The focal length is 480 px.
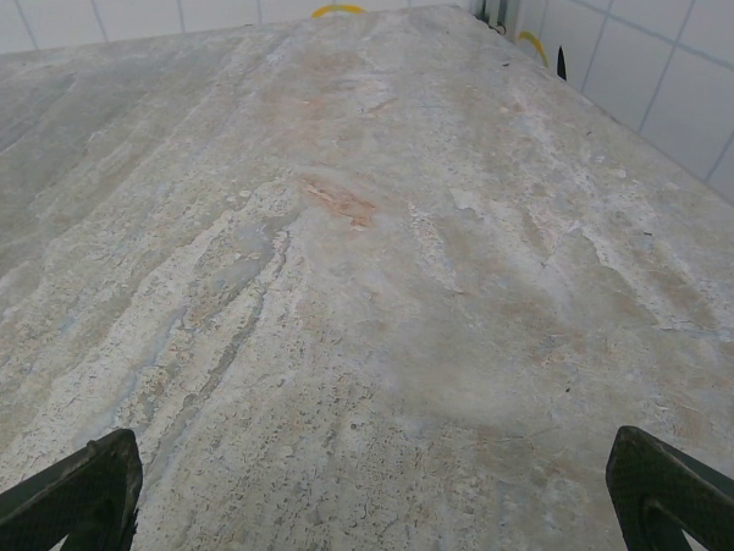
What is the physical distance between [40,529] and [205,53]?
0.41 meters

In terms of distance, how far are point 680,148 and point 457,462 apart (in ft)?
1.00

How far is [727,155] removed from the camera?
29.9cm

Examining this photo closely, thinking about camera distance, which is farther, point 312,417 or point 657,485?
point 312,417

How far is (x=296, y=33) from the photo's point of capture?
1.391 feet

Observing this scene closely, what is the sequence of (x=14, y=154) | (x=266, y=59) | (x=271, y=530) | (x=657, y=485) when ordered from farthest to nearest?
(x=266, y=59) > (x=14, y=154) > (x=271, y=530) > (x=657, y=485)

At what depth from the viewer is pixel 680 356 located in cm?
16.7

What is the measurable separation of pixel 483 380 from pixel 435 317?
3.2 cm

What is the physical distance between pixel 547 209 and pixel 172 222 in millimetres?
180

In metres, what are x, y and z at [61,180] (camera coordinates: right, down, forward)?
(-0.168, -0.052, 0.260)

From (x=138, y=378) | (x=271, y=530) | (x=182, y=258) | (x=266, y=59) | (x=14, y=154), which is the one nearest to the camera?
(x=271, y=530)

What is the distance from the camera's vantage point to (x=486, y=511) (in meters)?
0.13

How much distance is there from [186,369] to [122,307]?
46mm

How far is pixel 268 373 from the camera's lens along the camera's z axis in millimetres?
166

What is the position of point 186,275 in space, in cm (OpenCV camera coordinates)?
(-7.7, 0.0, 20.3)

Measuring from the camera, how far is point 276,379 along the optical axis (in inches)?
6.47

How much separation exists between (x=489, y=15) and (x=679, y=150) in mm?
262

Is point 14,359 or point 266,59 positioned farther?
point 266,59

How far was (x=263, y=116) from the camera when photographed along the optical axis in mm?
308

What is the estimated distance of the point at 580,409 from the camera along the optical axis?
153 mm

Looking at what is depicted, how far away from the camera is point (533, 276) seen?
0.20 metres

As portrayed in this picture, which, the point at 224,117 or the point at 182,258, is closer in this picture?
the point at 182,258

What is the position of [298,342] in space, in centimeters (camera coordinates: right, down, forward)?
(-2.5, 2.5, 17.6)
